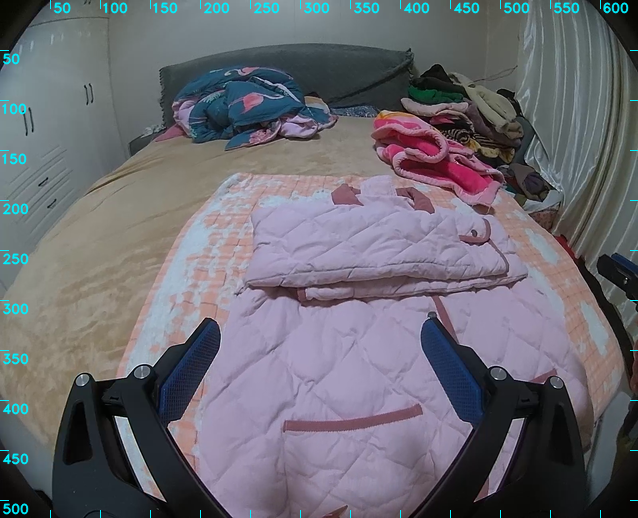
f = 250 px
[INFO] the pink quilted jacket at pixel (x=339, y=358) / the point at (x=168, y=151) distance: 55 inches
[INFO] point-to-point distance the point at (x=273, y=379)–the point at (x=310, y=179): 23 inches
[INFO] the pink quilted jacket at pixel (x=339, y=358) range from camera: 10 inches
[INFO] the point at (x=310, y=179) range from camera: 27 inches
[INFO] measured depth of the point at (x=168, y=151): 43 inches
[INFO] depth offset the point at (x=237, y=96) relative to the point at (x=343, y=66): -22 inches
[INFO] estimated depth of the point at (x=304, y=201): 23 inches
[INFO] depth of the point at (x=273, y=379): 9 inches
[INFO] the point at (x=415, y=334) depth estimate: 11 inches
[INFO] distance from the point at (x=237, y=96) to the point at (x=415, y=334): 49 inches
